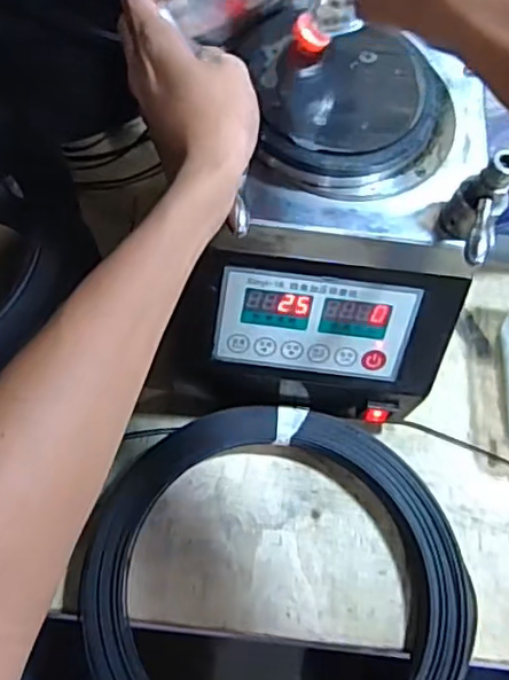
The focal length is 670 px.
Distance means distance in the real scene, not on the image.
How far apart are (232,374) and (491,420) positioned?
26.8cm

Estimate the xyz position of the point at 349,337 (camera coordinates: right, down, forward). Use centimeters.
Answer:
(7.4, -0.1, 54.7)

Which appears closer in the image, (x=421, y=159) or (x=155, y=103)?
(x=155, y=103)

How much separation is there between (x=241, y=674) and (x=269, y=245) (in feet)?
3.42

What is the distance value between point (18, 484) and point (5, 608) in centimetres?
4.6

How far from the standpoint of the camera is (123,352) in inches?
12.61

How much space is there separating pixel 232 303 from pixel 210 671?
3.234 ft

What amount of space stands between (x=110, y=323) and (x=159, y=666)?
42.83 inches

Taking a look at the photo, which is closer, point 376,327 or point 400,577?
point 376,327

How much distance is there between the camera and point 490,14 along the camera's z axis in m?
0.32

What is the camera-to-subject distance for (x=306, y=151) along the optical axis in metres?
0.46

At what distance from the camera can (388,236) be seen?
479 millimetres

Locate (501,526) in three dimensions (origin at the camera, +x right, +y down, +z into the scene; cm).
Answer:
(22.8, 17.6, 64.7)

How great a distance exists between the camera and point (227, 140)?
382mm

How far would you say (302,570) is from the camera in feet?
1.99

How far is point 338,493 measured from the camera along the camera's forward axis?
63.9 cm

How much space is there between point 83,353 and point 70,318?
0.066ft

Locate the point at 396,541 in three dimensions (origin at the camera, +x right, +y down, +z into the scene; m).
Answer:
(0.126, 0.184, 0.621)

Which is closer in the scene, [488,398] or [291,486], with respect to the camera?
[291,486]

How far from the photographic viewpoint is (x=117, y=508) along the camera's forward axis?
56.0 centimetres

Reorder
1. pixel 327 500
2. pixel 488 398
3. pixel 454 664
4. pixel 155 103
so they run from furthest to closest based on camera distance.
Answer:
pixel 488 398, pixel 327 500, pixel 454 664, pixel 155 103

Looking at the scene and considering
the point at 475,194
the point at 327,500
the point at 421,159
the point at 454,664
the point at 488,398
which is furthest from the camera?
the point at 488,398

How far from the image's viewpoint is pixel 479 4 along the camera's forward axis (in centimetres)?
32.0
